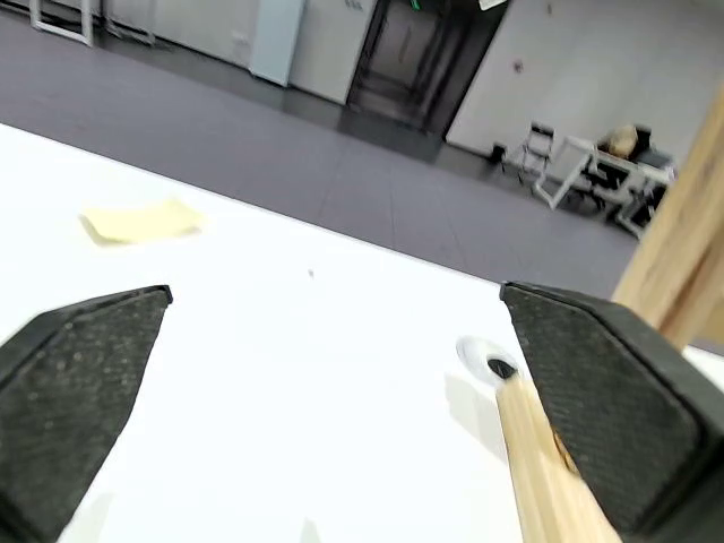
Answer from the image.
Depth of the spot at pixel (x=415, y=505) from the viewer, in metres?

around 0.179 m

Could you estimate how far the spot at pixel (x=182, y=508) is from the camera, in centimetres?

around 14.8 cm

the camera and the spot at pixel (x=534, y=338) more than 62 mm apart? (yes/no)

yes

